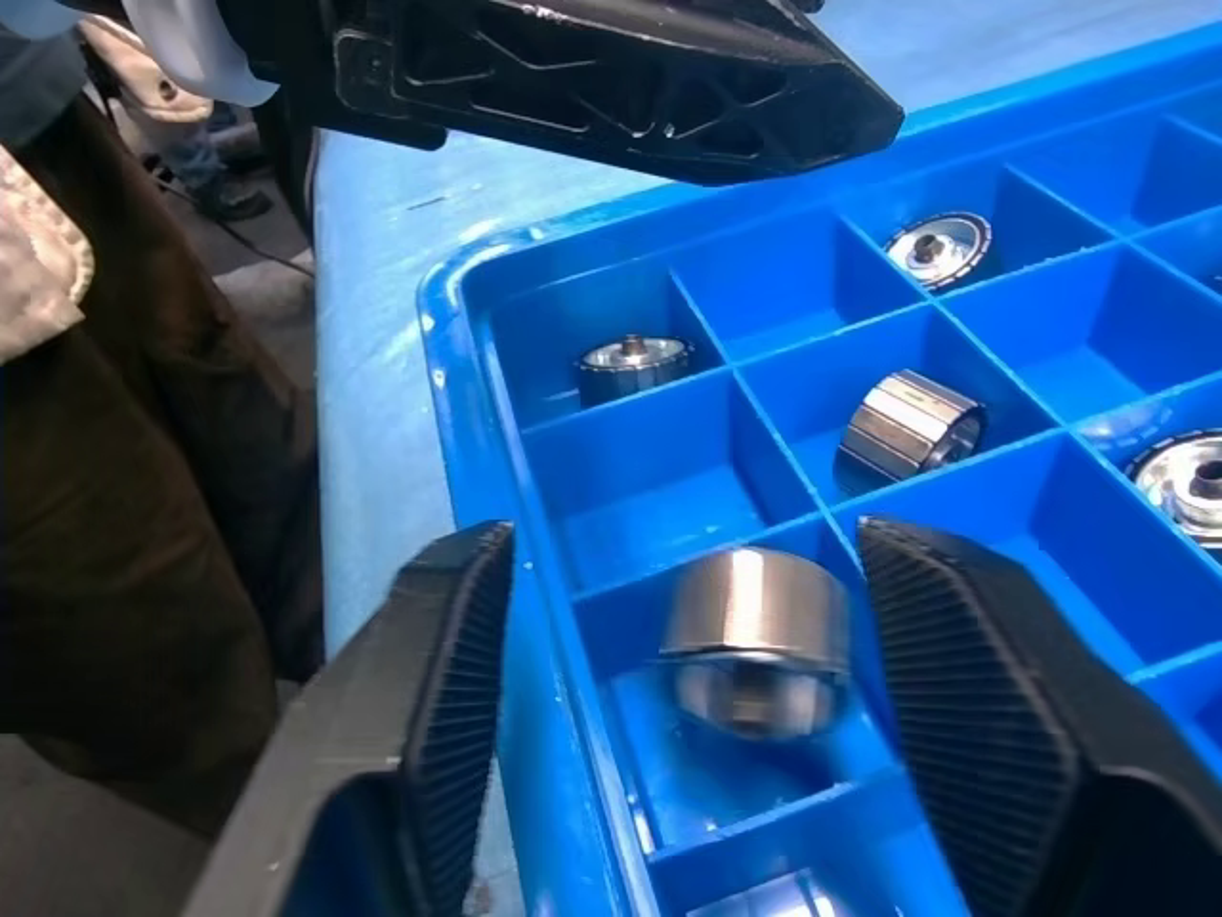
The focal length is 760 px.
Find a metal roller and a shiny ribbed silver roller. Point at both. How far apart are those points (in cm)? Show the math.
Metal roller: at (757, 639), depth ≈ 13.3 cm
Shiny ribbed silver roller: at (913, 425), depth ≈ 17.2 cm
Difference in the image plane ≈ 5.9 cm
Depth difference = 17.2 − 13.3 = 3.9 cm
Distance = √(difference in the image plane² + depth difference²) = √(5.9² + 3.9²) = 7.1 cm
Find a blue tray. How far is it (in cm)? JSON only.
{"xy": [1083, 335], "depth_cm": 21.9}
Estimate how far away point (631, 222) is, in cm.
21.2
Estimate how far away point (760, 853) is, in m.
0.126
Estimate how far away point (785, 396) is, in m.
0.201
